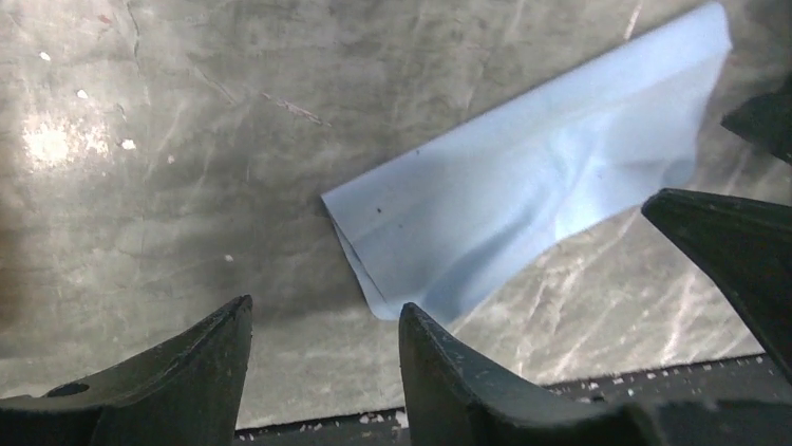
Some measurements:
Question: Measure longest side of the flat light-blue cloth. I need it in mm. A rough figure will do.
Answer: 143mm

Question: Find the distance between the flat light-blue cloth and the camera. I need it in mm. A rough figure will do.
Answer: 159mm

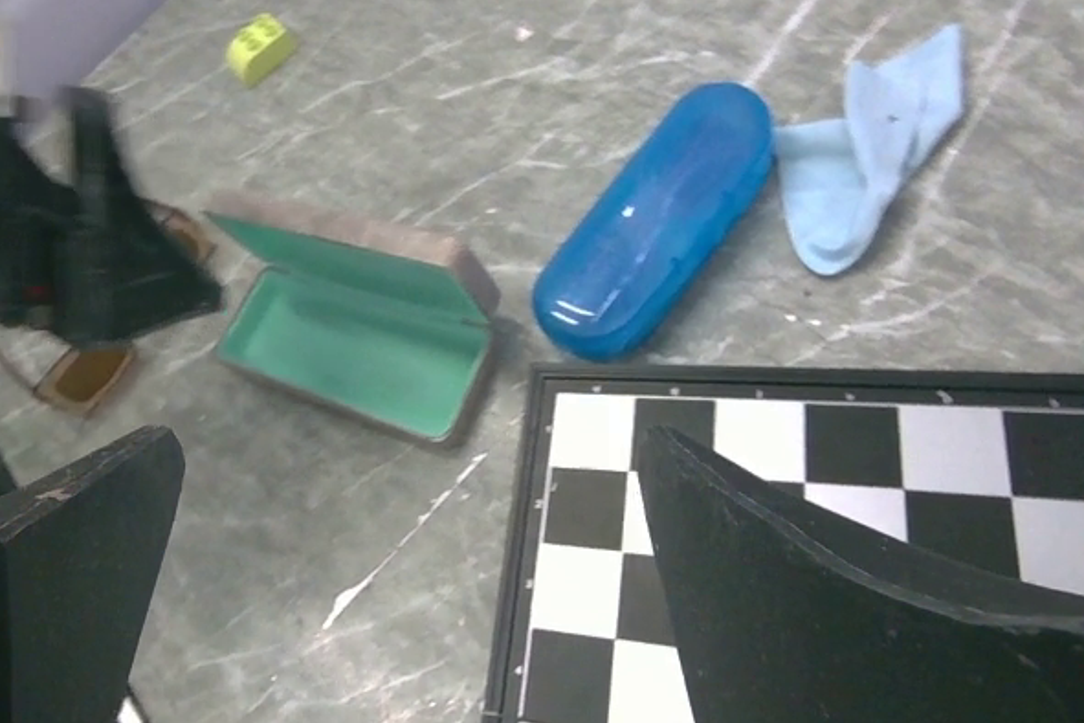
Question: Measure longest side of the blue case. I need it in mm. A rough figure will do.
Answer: 158mm

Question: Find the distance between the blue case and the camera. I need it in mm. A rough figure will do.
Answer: 382mm

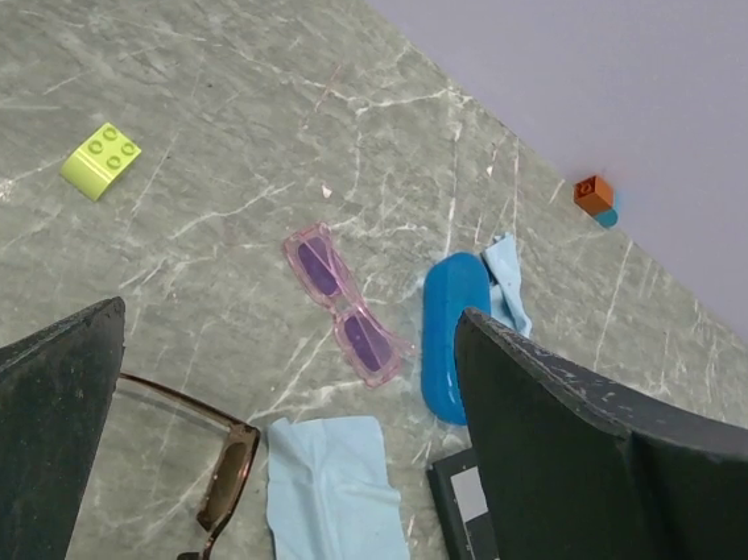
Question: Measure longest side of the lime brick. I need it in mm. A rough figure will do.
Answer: 52mm

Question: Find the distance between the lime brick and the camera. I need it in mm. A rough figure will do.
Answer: 398mm

